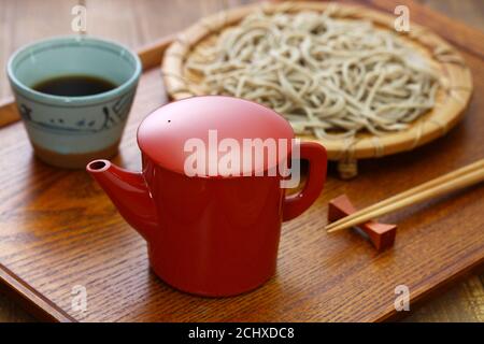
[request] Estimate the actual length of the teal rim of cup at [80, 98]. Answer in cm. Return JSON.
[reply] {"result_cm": 8.2}
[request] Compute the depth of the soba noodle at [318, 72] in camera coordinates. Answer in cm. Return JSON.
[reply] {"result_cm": 82.5}
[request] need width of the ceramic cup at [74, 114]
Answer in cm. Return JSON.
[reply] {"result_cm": 8.2}
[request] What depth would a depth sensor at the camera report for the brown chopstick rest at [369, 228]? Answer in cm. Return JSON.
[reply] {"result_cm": 70.3}
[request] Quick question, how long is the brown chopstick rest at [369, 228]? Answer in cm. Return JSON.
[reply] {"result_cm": 4.4}
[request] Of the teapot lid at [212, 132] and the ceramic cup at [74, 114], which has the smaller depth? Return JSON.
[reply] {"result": "teapot lid"}
